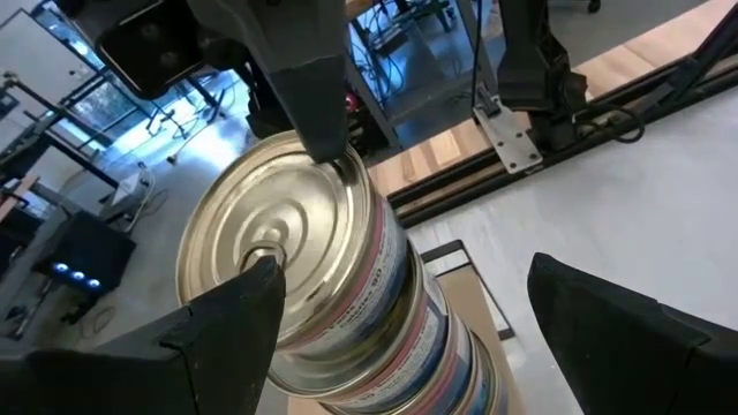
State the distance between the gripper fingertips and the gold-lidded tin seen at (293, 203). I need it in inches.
Approx. 2.1 in.
